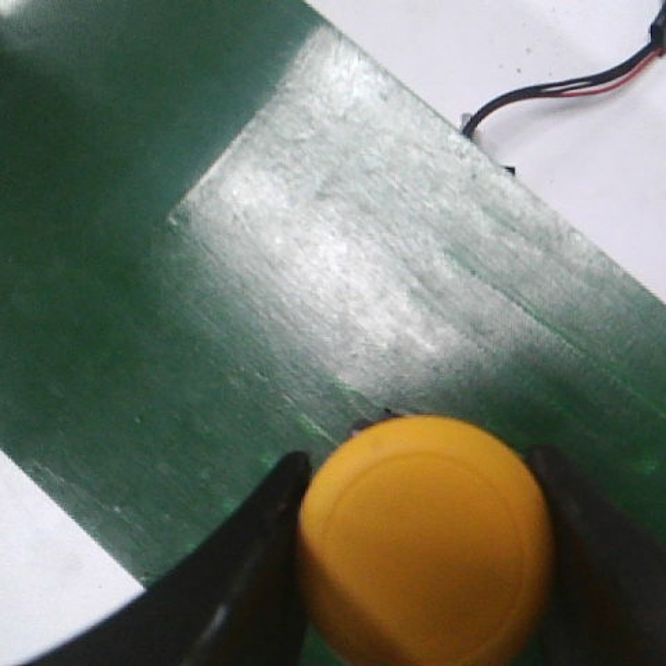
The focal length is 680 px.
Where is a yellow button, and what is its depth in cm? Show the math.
Pixel: (426, 548)
Edge pixels: (300, 541), (551, 541)
Apparent span = 551 - 300 = 251 px
True span ≈ 3.4 cm
Distance from the camera = focal length * true span / apparent span = 680 * 3.4 / 251 = 9.2 cm
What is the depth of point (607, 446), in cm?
17.5
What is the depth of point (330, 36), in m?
0.19
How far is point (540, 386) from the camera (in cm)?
17.8
